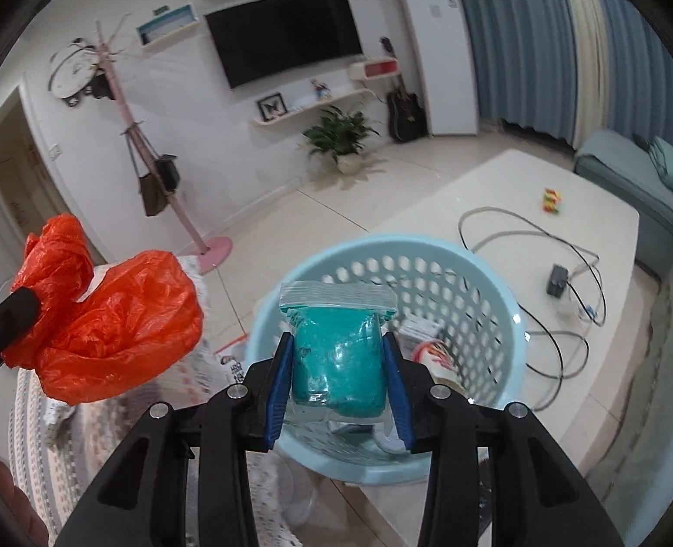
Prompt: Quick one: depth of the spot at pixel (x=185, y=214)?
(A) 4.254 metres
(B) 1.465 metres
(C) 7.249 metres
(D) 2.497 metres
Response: (B)

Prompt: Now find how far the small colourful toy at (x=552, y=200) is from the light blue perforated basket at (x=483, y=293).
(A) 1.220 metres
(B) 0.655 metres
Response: (B)

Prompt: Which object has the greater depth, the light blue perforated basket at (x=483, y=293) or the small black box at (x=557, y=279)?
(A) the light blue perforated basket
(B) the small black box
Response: (B)

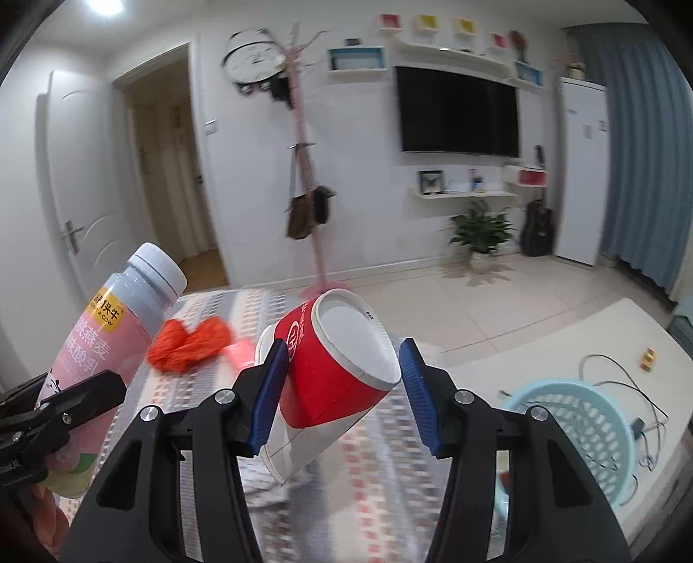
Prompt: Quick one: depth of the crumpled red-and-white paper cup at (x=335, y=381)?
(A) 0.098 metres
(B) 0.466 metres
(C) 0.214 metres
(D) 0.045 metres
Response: (A)

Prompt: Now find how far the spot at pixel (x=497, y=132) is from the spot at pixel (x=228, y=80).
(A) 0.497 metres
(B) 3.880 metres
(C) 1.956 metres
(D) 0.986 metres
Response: (C)

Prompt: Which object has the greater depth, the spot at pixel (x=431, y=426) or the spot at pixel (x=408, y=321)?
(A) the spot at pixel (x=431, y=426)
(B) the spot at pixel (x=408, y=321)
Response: (B)

